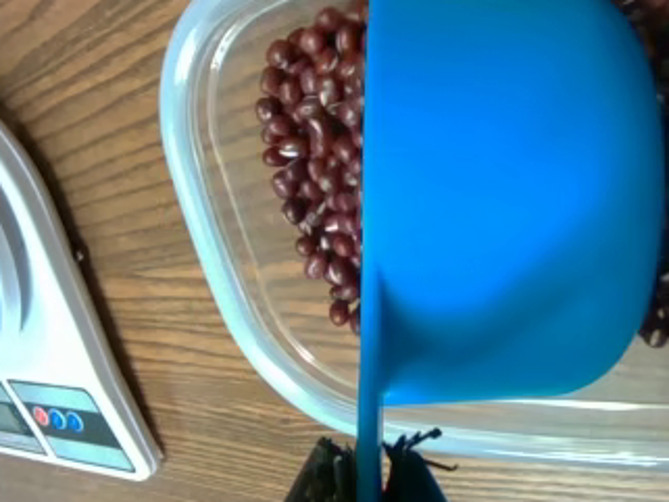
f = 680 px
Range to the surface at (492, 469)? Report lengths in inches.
Looks like 9.8 in.
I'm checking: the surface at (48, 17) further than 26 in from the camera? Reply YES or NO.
NO.
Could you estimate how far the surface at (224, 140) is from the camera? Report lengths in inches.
Estimated at 6.7 in.
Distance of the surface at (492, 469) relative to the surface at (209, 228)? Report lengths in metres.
Close to 0.147 m.
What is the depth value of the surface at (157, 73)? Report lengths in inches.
Around 10.0 in.
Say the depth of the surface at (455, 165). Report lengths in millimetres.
Close to 97 mm.
